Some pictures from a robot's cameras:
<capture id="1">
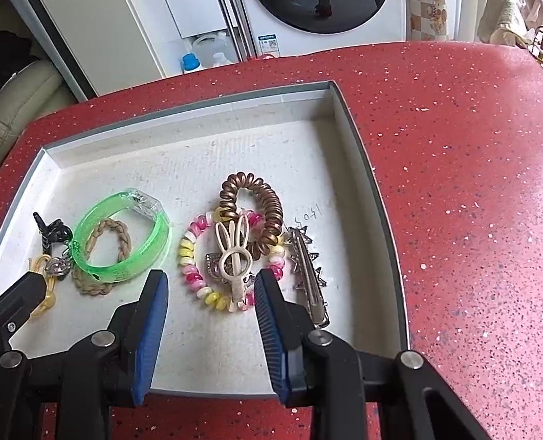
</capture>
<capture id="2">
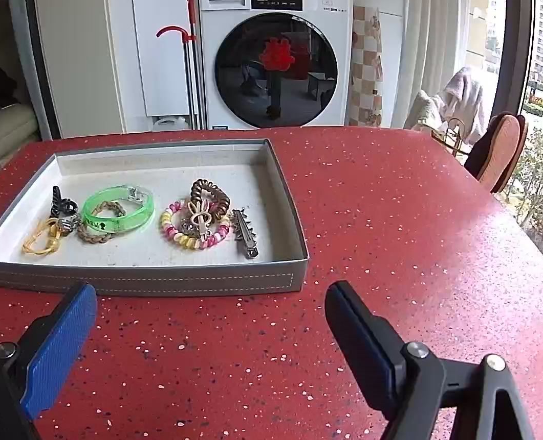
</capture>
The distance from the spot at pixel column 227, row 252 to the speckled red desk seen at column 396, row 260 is 15.9 centimeters.
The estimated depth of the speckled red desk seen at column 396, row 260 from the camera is 28.2 centimeters.
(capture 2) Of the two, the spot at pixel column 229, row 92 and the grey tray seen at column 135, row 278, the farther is the spot at pixel column 229, row 92.
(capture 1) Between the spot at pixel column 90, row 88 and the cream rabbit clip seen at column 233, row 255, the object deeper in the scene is the spot at pixel column 90, row 88.
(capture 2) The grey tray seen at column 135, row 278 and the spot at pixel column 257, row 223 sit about 13.2 centimeters from each other.
